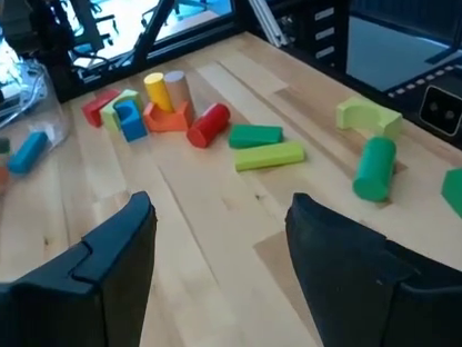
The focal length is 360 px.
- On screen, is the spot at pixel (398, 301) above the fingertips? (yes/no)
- No
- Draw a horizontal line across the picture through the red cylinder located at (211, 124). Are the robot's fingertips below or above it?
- Below
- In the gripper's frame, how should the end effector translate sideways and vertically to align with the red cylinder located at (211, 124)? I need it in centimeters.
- 2.0 cm to the right, 6.8 cm down
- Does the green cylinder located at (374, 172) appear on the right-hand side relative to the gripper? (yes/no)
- Yes
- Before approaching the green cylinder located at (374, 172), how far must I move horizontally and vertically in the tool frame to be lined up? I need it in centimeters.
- 15.9 cm to the right, 7.4 cm down
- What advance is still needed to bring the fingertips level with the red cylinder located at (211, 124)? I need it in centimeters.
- 34.0 cm
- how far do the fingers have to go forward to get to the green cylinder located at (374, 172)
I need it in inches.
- 7.9 in
